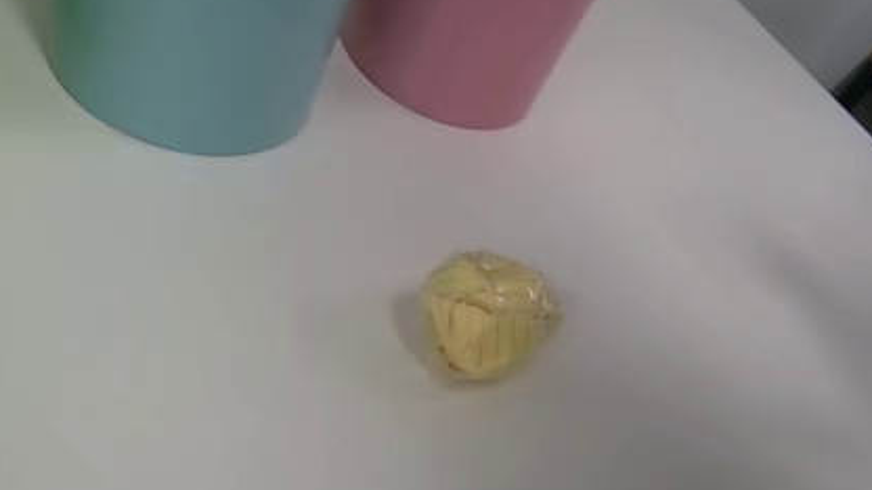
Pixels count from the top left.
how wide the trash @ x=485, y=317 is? 6.6cm
